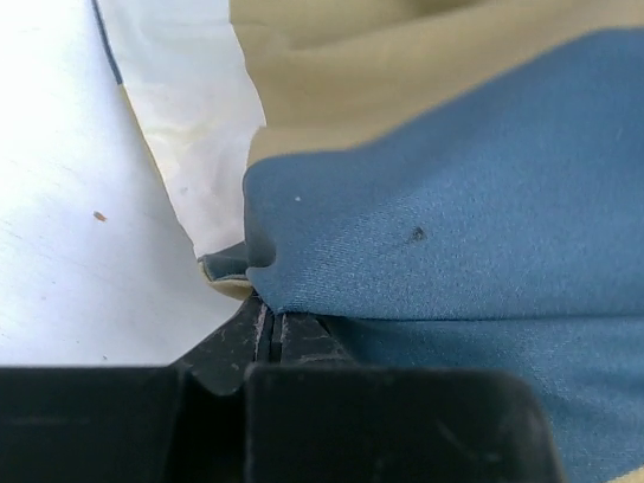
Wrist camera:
1. Checking: how far is point [514, 38] from my camera right now?
230 millimetres.
2. Answer this for the image: point [29, 463] closer to the camera than point [268, 21]? Answer yes or no.
Yes.
3. From this vantage point, how far off is point [78, 49]?
251 millimetres.
4. Compute the depth of point [21, 43] in camera coordinates.
246 millimetres.
5. Please tell me the depth of point [165, 184] as seen from the camera.
255 millimetres.
6. how about point [47, 309], is it farther than 400 millimetres from the camera
Answer yes or no.
No.
